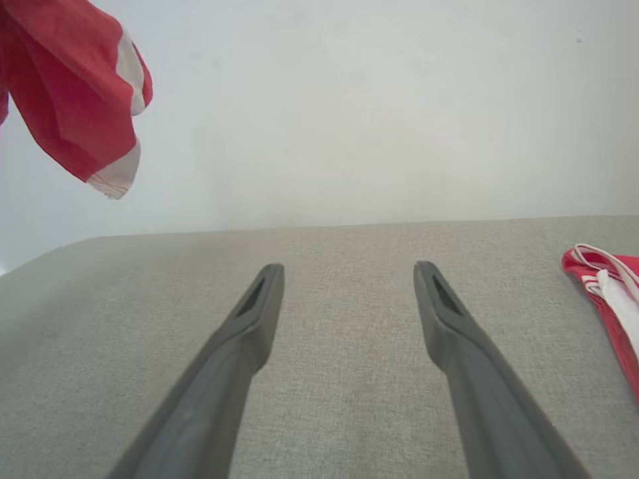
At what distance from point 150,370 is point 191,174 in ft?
1.687

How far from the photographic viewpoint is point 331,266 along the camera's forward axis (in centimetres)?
37.3

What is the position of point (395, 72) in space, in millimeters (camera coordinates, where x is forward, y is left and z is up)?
(529, -122, 267)

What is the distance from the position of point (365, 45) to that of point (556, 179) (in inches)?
15.19

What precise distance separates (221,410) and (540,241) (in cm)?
39.2

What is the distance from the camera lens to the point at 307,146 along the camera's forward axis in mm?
625

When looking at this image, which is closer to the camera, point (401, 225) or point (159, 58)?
point (401, 225)

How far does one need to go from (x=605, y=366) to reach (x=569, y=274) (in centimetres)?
11.2

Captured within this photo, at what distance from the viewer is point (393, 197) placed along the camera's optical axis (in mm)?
618

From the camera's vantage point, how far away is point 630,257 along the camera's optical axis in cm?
25.4

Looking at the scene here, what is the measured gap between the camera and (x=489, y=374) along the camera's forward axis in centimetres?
6.4

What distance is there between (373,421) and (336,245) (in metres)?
0.246

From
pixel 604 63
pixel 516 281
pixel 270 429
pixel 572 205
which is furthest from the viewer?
pixel 572 205

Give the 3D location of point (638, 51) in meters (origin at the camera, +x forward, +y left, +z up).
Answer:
(0.415, -0.453, 0.273)

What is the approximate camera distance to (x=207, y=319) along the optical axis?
0.329m

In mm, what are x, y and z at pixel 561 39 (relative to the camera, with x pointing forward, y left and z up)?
(442, -347, 291)

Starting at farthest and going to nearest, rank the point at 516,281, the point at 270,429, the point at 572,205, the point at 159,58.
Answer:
the point at 159,58
the point at 572,205
the point at 516,281
the point at 270,429

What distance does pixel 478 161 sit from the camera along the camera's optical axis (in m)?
0.546

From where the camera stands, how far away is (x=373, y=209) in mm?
641

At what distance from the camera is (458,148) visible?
54.7 centimetres

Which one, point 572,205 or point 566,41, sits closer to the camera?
point 566,41

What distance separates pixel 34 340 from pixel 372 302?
13.84 inches

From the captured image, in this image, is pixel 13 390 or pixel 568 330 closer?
pixel 568 330
